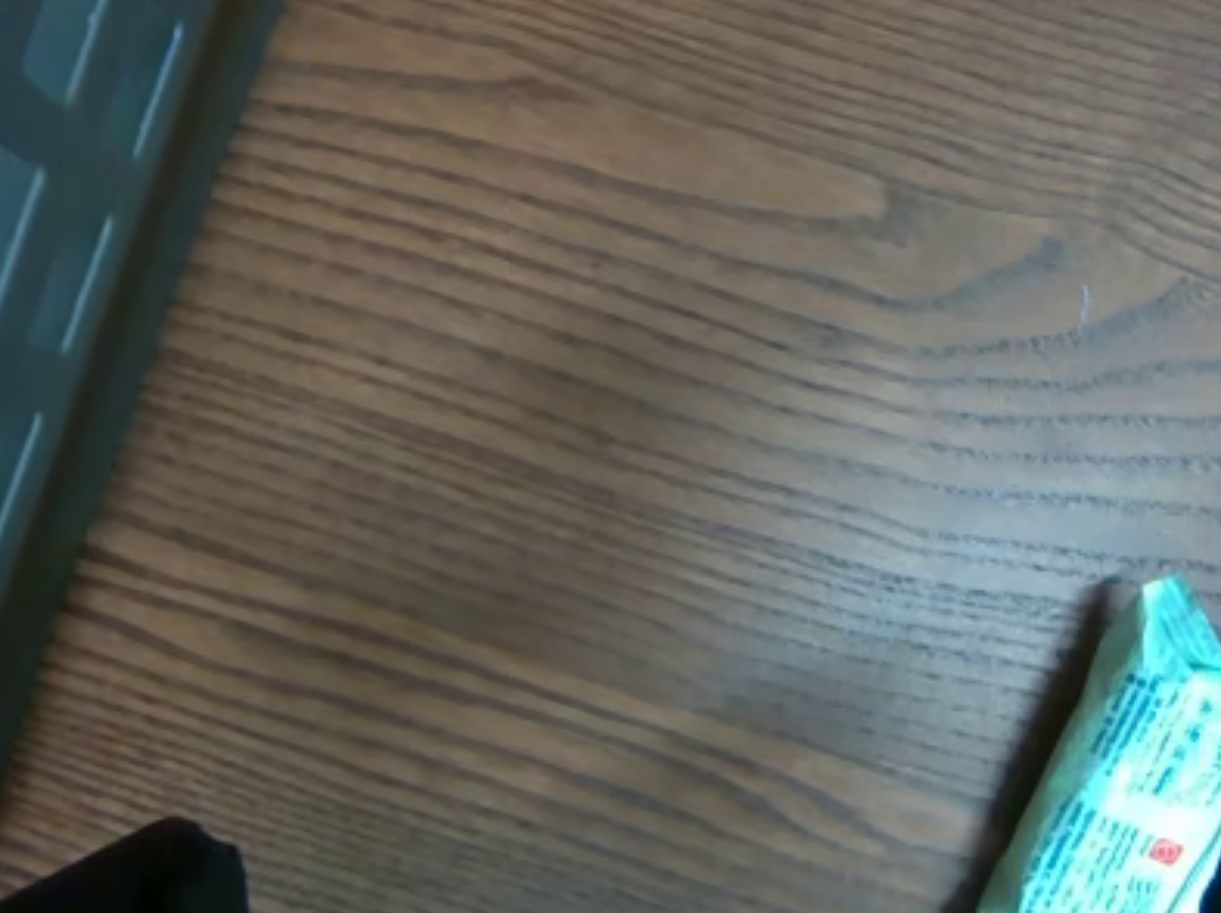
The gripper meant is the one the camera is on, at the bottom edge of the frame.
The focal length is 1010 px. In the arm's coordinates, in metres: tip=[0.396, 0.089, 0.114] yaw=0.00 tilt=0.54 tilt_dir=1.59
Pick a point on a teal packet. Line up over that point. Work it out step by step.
Teal packet: at (1210, 753)
Spot straight below the gripper: (714, 731)
Gap right in the picture ≈ 0.091 m
Gap up in the picture ≈ 0.001 m
Picture right, in the arm's axes = (cos(yaw), sin(yaw)) = (cos(0.00), sin(0.00)) = (1.000, 0.000)
Picture up, in the arm's axes = (-sin(yaw), cos(yaw)) = (0.000, 1.000)
Move = gap right · picture right + gap up · picture up = 0.091 · (1.000, 0.000) + 0.001 · (0.000, 1.000) = (0.091, 0.001) m
Target = tip + move = (0.396, 0.089) + (0.091, 0.001) = (0.487, 0.090) m
Distance to move = √(0.091² + 0.001²) = 0.091 m
Already lined up (within 0.02 m)? 0.091 ≥ 0.02, so no
